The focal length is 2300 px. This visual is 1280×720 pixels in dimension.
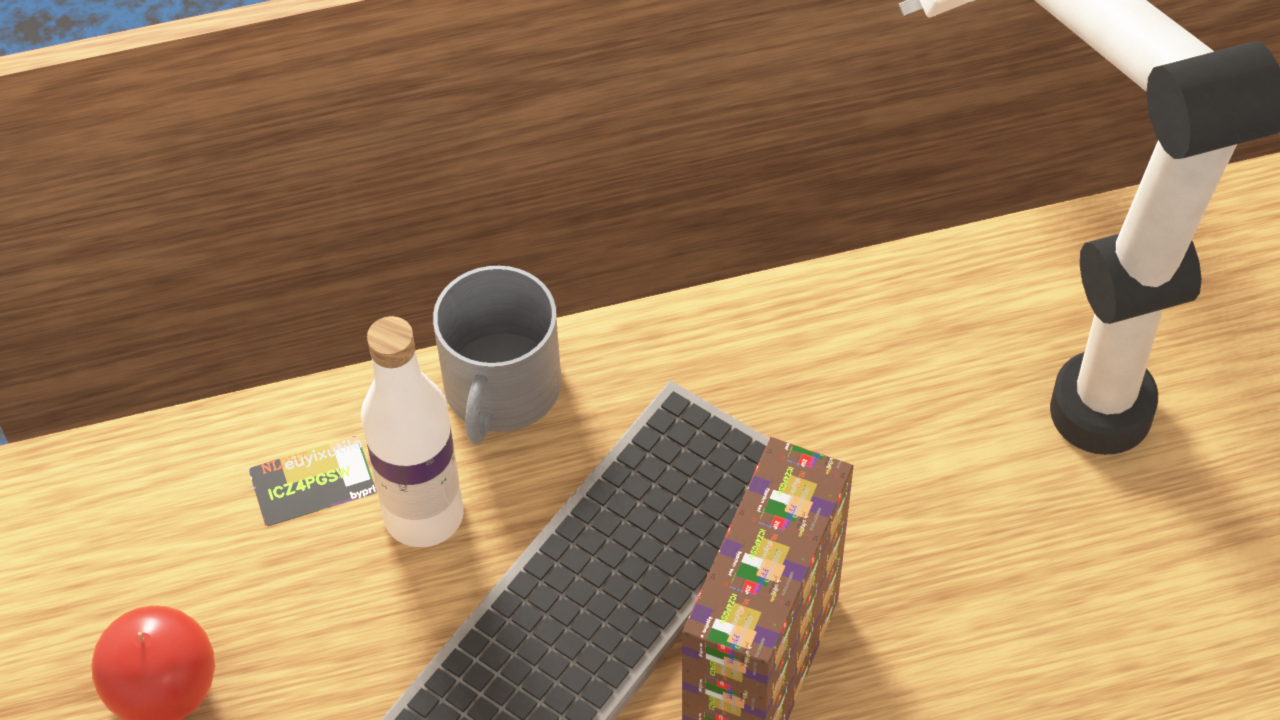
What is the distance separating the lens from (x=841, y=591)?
1.662 meters

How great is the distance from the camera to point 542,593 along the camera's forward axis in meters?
1.646

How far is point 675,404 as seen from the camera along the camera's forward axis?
173.5 centimetres

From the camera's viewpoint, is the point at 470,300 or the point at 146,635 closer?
the point at 146,635

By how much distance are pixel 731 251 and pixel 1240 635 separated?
29.20 inches

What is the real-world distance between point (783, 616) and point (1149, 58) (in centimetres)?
41.6

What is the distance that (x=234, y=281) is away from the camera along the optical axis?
6.751ft

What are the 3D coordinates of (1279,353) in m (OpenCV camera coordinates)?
(0.494, -0.005, 1.772)

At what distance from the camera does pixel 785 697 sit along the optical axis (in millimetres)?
1552

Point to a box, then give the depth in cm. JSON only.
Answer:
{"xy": [768, 590], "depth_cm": 145.2}

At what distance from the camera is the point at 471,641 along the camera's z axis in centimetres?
162.6

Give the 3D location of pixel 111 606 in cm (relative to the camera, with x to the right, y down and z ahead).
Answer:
(-38.3, 17.9, 166.5)

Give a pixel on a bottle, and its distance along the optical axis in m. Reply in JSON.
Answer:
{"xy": [409, 441], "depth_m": 1.572}

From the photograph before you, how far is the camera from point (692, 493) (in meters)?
1.691

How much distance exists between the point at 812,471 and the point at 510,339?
36.8 centimetres

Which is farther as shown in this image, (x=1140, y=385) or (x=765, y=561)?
(x=1140, y=385)

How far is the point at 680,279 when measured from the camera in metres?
2.239

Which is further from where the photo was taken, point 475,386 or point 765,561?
point 475,386

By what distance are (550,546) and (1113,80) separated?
81.5 cm
